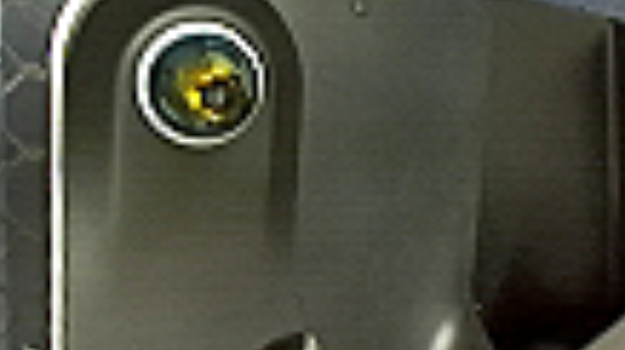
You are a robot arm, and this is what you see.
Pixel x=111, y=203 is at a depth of 8.9 in.
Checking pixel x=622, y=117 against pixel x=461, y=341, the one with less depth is pixel x=461, y=341.
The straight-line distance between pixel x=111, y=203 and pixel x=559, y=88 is 13.1 in.
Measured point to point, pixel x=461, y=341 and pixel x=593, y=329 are 6.7 in apart.
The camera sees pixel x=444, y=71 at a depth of 11.4 in.
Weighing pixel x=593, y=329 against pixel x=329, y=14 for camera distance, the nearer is pixel x=329, y=14.
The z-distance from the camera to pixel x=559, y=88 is 15.2 in.
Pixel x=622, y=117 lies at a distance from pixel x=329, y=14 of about 11.7 in.
